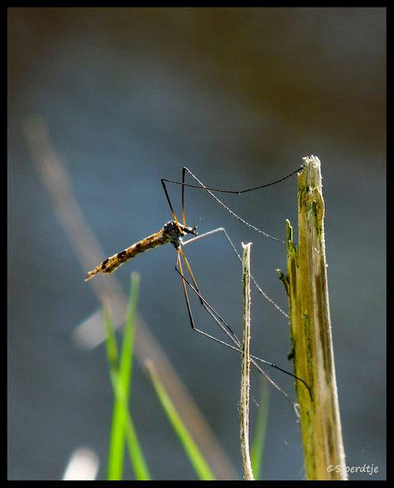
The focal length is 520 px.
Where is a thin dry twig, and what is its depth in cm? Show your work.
Location: (245, 367)
Opposite edges: (247, 244), (247, 479)
Span in the image = 479 - 244 = 235 px
Physical span ≈ 3.9 cm
Distance from the camera = focal length × physical span / span in the image = 520 × 3.9 / 235 = 8.6 cm
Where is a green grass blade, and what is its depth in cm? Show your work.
Location: (123, 395)
Opposite edges: (122, 477), (132, 275)
Span in the image = √((132 - 122)² + (477 - 275)²) = 202 px
Physical span ≈ 3.2 cm
Distance from the camera = focal length × physical span / span in the image = 520 × 3.2 / 202 = 8.2 cm
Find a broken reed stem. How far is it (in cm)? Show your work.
Location: (314, 333)
Opposite edges: (304, 158), (322, 477)
Span in the image = √((322 - 304)² + (477 - 158)²) = 320 px
Physical span ≈ 5.5 cm
Distance from the camera = focal length × physical span / span in the image = 520 × 5.5 / 320 = 8.9 cm
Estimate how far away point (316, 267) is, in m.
0.094
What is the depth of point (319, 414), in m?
0.084
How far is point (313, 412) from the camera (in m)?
0.085
